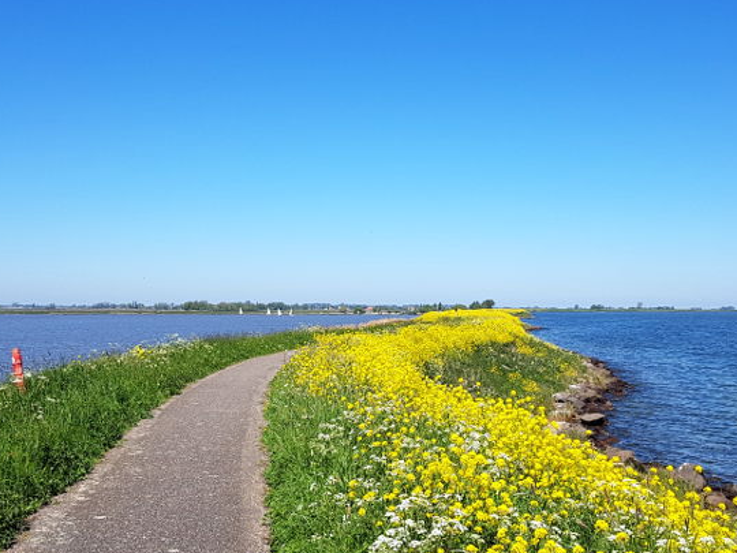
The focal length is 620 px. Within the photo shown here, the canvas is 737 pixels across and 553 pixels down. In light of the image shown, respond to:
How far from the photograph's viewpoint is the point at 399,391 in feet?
46.6

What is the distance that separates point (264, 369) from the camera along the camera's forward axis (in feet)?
87.6

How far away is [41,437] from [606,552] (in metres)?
9.55

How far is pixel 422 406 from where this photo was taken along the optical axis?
12.7 meters

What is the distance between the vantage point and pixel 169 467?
38.1 ft

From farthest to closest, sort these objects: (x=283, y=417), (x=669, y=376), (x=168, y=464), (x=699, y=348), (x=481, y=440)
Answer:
1. (x=699, y=348)
2. (x=669, y=376)
3. (x=283, y=417)
4. (x=168, y=464)
5. (x=481, y=440)

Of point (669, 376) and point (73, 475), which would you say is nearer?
point (73, 475)

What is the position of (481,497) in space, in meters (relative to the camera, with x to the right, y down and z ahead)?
(1.40, 2.75, 7.54)

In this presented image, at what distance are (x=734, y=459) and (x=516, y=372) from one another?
11794mm

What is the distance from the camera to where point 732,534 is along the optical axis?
7.31 meters

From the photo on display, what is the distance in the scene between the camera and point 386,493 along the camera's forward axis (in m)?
7.91

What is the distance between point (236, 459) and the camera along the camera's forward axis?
1223 cm

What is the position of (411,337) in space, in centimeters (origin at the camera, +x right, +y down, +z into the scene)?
(204, 295, 2882)

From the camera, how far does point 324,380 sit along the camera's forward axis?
16.7 meters

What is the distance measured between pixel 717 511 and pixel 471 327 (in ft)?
104

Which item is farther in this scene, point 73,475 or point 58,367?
point 58,367

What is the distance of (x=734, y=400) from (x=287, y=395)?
82.8 ft

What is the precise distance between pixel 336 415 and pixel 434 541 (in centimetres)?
647

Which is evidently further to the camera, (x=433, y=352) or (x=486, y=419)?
(x=433, y=352)

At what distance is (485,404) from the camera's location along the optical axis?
534 inches

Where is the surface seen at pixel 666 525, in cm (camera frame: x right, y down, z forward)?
(358, 300, 719)

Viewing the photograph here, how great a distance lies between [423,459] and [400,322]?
1921 inches

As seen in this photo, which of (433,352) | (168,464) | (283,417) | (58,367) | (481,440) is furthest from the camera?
(433,352)
